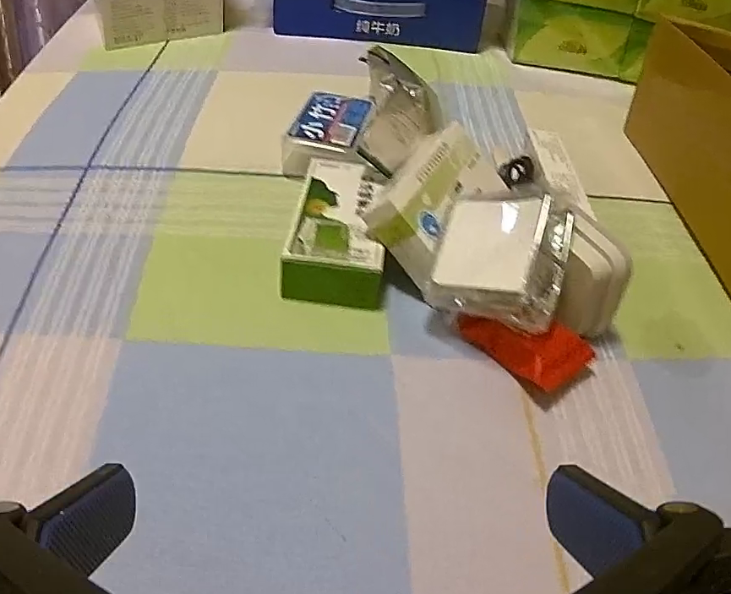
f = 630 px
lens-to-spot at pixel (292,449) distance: 0.287 m
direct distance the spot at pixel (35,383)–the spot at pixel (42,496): 0.069 m
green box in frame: 1
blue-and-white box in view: 1
